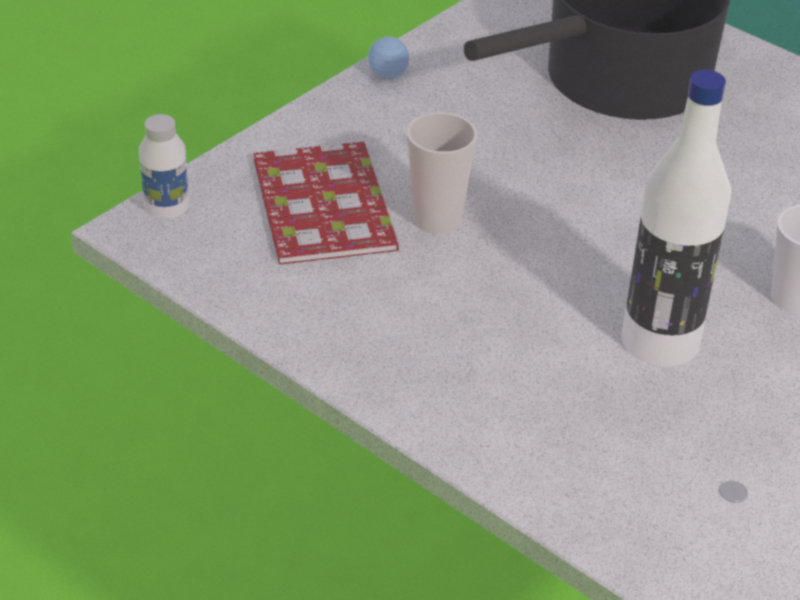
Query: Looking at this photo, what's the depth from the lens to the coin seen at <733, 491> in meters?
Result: 1.44 meters
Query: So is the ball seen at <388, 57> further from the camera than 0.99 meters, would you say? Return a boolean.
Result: true
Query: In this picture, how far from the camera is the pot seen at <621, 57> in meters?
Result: 1.81 meters
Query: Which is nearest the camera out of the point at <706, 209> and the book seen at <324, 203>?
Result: the point at <706, 209>
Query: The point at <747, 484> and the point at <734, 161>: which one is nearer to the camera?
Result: the point at <747, 484>
